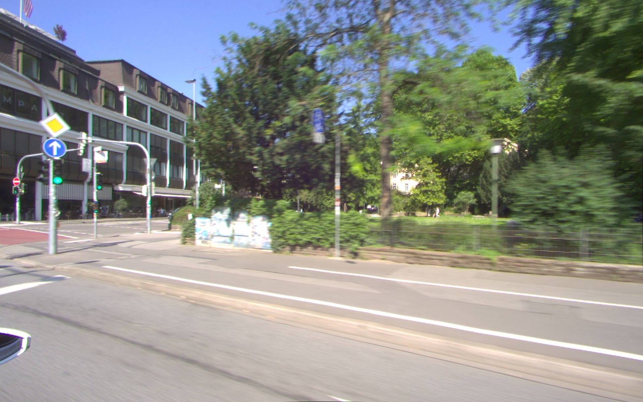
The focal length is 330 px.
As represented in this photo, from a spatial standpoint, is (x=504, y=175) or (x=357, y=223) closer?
(x=357, y=223)

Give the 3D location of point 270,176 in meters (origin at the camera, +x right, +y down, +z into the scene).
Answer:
(-1.57, -0.89, 9.96)

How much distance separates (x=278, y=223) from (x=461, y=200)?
54.7 m

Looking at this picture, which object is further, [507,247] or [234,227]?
[234,227]

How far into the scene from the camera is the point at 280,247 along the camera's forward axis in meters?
10.6

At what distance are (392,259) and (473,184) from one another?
68529 millimetres

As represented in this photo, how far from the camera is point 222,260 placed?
8910mm

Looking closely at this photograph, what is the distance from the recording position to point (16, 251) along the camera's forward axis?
11128 mm

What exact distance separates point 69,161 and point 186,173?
19.3 metres

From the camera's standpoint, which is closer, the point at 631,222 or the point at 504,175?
the point at 631,222

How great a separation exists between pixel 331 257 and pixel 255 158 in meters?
3.49

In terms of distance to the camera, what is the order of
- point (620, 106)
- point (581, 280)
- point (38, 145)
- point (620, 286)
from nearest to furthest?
point (620, 286), point (581, 280), point (620, 106), point (38, 145)

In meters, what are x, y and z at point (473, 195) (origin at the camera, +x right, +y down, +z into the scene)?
(27.57, -2.11, 59.75)

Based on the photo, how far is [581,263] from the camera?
6709 millimetres

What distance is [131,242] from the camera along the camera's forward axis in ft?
45.0

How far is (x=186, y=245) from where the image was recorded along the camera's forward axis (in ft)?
41.3

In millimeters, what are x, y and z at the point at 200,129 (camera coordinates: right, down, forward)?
(-3769, -2324, 10238)

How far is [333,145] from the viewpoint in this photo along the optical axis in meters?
9.74

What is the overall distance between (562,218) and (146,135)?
45.9m

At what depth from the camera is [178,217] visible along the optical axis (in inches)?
882

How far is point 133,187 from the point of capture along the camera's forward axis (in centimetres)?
3851

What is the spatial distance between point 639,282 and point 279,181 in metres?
9.94

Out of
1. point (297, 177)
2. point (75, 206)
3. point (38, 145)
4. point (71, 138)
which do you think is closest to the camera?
point (297, 177)
